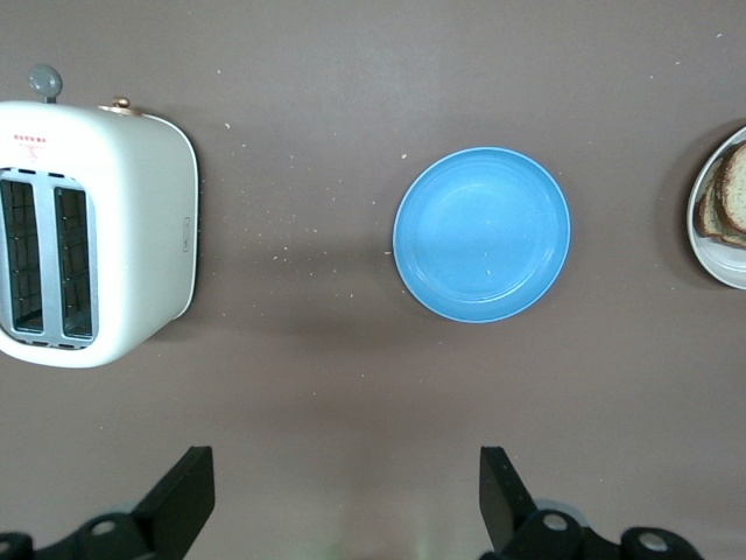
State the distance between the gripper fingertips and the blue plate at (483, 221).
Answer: 15.9 inches
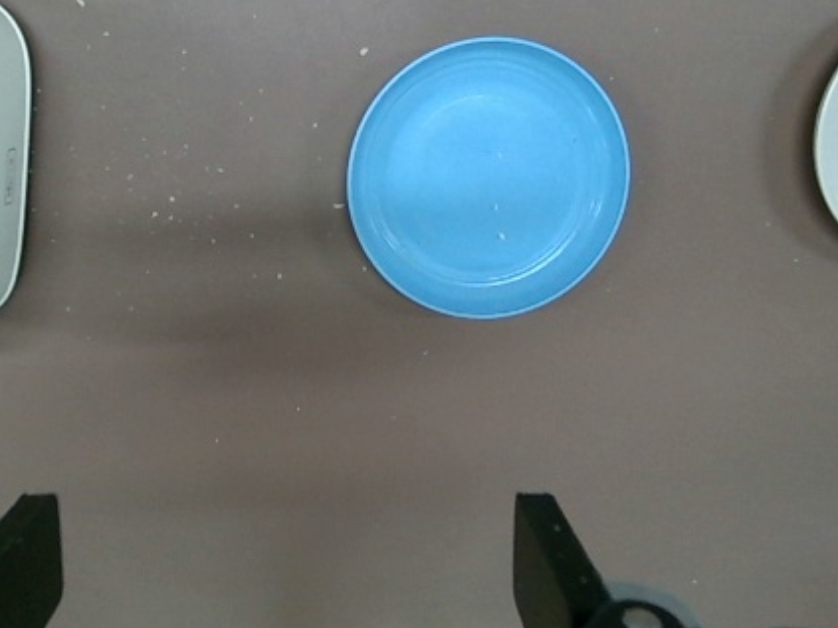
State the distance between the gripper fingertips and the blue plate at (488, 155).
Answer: 16.5 inches
